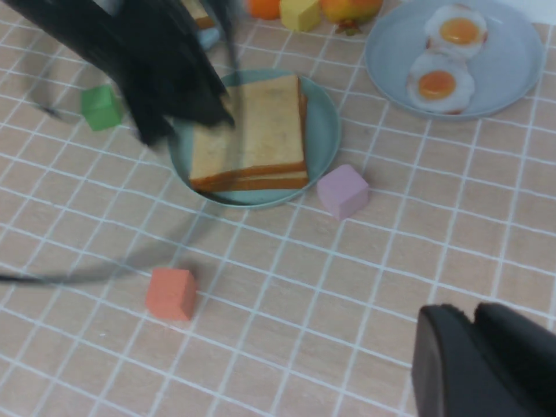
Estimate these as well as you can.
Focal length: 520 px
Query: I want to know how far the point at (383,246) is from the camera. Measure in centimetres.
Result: 50.1 centimetres
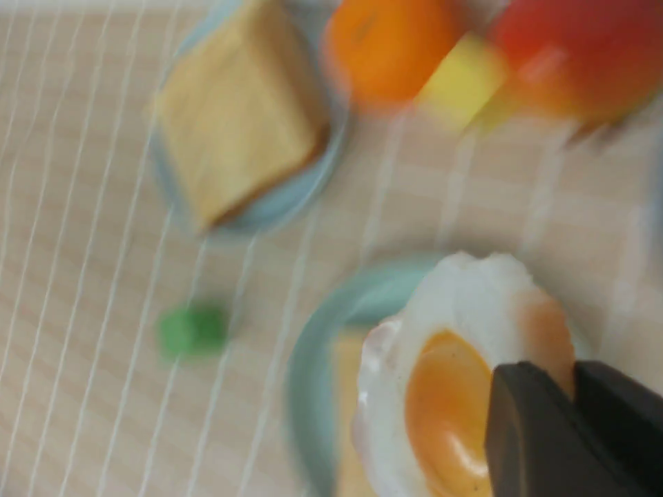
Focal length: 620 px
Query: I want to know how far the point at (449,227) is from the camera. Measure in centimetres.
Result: 35.7 centimetres
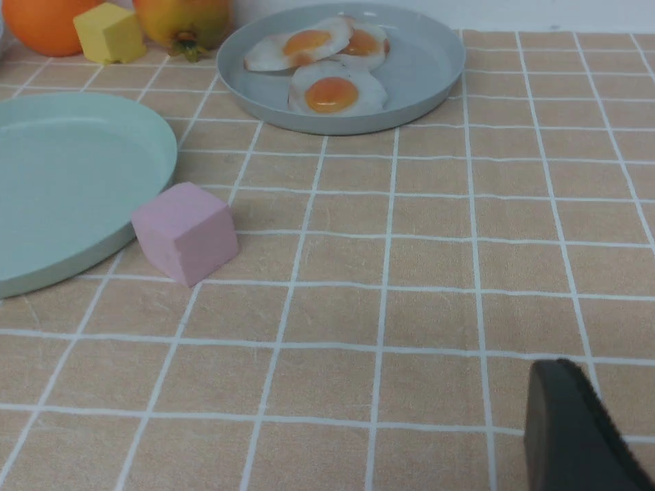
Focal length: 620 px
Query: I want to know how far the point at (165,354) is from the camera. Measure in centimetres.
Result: 29.2 centimetres
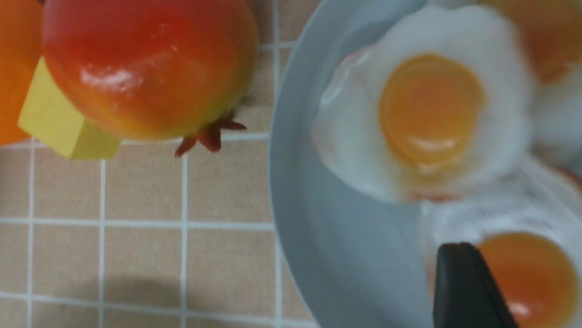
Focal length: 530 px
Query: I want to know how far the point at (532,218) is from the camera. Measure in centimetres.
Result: 17.9 centimetres
